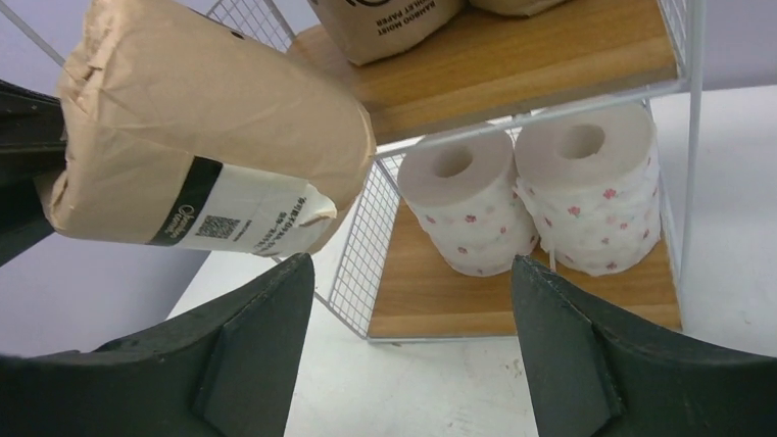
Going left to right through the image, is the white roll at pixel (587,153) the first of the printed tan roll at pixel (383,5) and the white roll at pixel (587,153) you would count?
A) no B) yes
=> A)
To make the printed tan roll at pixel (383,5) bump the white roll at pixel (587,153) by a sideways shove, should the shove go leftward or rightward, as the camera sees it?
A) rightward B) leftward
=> A)
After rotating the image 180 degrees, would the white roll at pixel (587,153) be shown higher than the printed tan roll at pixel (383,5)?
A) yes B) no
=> A)
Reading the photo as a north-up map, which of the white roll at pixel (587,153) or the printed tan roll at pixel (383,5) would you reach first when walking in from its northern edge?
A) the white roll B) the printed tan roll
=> B)
